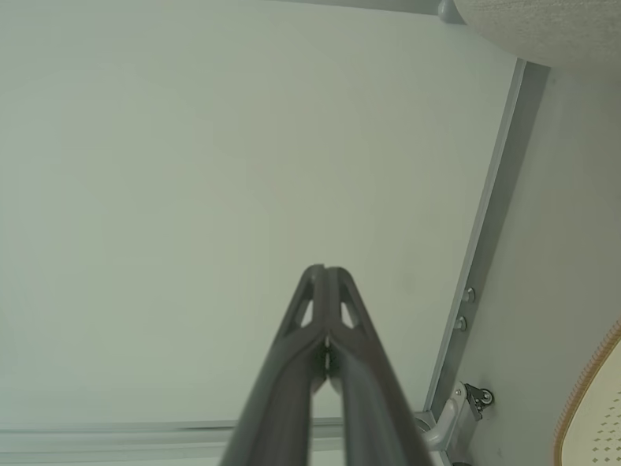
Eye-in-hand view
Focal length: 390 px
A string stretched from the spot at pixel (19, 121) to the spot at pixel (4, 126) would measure 27 millimetres.
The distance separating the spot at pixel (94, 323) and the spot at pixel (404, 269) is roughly 663 millimetres.
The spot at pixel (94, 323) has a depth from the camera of 805 millimetres.
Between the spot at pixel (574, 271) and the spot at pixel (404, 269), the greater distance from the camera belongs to the spot at pixel (404, 269).
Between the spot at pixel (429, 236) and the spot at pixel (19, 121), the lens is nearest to the spot at pixel (19, 121).
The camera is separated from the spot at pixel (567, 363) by 609 millimetres.
